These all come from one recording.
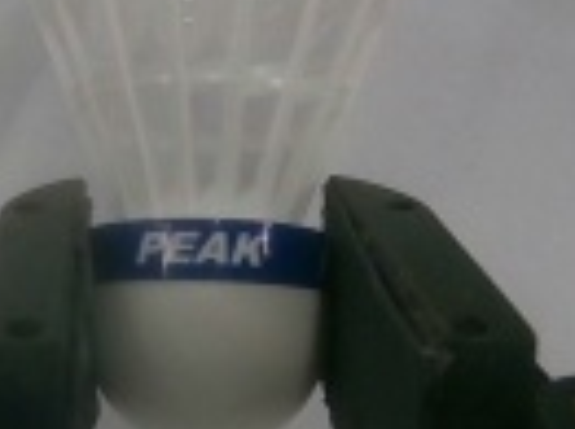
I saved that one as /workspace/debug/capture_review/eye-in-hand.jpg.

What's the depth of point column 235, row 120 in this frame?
approx. 7.9cm
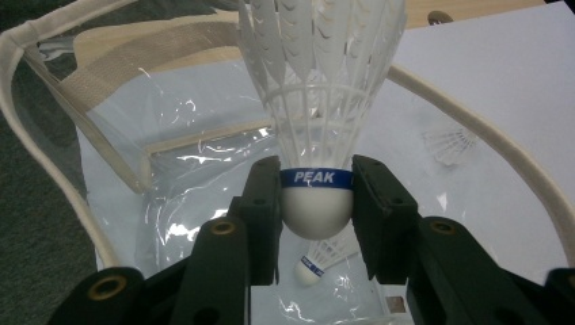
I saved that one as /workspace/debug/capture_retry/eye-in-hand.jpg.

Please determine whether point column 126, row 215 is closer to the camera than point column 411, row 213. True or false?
false
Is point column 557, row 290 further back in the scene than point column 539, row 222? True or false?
false
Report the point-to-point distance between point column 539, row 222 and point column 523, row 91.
approx. 20.1cm
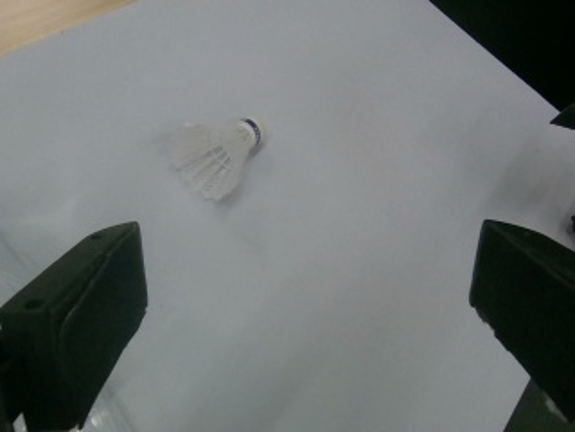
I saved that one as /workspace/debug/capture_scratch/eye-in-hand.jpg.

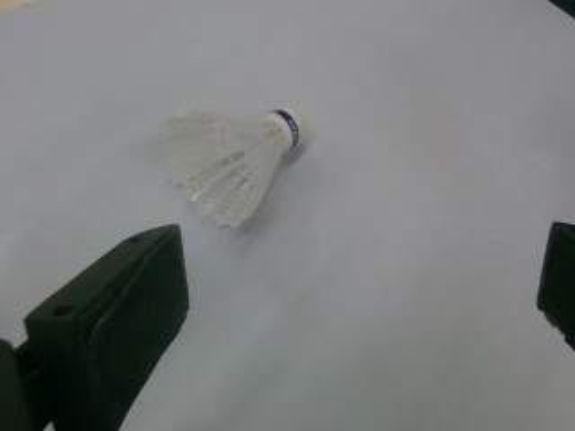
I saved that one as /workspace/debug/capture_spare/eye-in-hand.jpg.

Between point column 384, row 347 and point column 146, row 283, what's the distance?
approx. 15.6cm
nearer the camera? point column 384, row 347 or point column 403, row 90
point column 384, row 347
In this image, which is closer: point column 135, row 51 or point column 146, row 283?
point column 146, row 283
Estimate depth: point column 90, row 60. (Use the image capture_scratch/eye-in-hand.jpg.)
approx. 33.4cm
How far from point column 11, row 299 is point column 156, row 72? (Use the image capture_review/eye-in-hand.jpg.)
approx. 2.2cm
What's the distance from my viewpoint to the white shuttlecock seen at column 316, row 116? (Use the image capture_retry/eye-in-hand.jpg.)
approx. 7.9cm
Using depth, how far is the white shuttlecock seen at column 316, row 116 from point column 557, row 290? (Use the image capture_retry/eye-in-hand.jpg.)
approx. 6.2cm
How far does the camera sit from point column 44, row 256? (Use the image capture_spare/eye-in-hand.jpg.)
approx. 20.2cm
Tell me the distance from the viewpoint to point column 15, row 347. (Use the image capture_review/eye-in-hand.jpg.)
approx. 7.1cm
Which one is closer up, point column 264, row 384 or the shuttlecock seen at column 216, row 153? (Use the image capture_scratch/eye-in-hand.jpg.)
point column 264, row 384
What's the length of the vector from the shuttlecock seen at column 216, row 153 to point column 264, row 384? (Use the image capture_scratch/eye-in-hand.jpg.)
approx. 18.8cm
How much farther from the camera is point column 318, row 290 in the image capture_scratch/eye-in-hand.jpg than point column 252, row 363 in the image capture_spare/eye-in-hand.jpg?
12.4cm
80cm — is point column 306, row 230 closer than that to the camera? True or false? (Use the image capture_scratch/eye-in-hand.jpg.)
true
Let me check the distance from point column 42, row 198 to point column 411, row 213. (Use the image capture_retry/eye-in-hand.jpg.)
approx. 124.8cm
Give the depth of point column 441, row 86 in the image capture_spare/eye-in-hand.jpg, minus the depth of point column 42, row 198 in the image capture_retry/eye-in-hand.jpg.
-68.3cm
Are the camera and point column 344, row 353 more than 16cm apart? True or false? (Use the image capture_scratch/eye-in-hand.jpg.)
true
